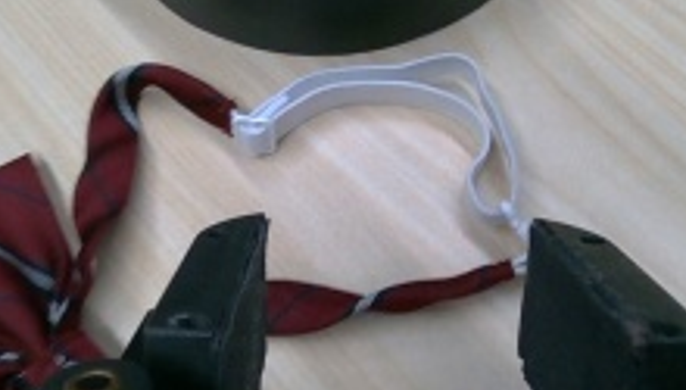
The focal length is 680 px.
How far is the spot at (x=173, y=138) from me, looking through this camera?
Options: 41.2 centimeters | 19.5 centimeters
19.5 centimeters
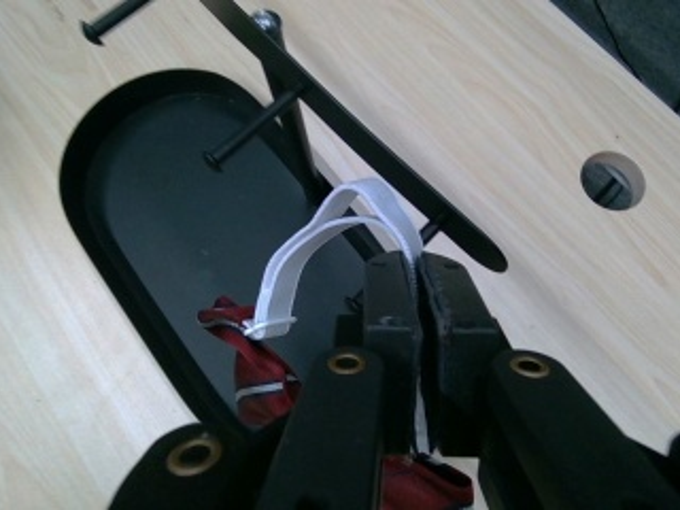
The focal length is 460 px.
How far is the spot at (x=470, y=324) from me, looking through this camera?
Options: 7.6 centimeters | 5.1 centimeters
7.6 centimeters
